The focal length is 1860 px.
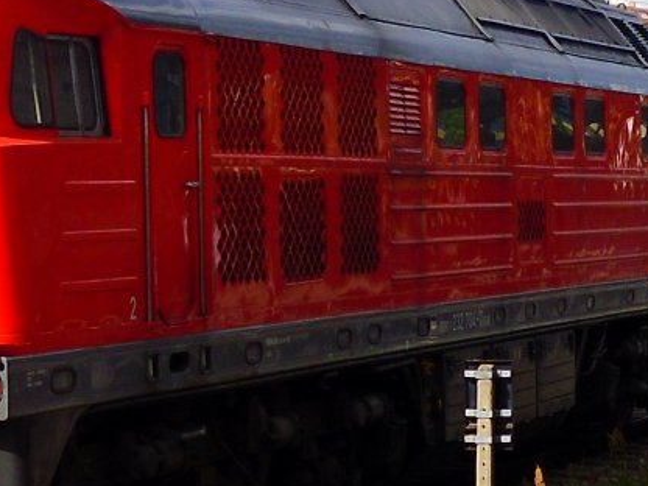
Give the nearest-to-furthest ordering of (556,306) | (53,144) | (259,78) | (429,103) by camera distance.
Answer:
(53,144), (259,78), (429,103), (556,306)

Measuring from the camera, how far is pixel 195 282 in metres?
9.99

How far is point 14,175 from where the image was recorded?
27.8 feet

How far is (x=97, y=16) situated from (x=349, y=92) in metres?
2.77

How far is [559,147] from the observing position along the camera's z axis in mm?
15100

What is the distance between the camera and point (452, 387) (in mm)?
13356

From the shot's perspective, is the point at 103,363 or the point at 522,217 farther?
the point at 522,217

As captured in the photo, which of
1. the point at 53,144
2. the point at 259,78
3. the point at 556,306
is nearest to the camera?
the point at 53,144

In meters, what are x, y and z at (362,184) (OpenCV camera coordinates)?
(0.24, -0.37, 11.80)

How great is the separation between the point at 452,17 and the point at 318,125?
2.79 m

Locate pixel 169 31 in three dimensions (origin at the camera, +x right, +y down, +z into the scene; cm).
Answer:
(-81, -111, 968)

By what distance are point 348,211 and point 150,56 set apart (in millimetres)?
2470

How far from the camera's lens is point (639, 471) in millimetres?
16516

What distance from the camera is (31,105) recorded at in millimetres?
8791

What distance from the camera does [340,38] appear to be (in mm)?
11511

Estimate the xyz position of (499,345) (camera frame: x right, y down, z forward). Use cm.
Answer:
(131, 76, 1418)

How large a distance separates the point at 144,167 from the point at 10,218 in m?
1.17

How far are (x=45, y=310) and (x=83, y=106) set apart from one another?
111cm

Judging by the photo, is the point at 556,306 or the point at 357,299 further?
the point at 556,306

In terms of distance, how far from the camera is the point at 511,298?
1417 centimetres

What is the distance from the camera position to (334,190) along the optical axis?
1146 cm

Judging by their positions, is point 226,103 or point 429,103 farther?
point 429,103

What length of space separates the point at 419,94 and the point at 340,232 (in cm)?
150
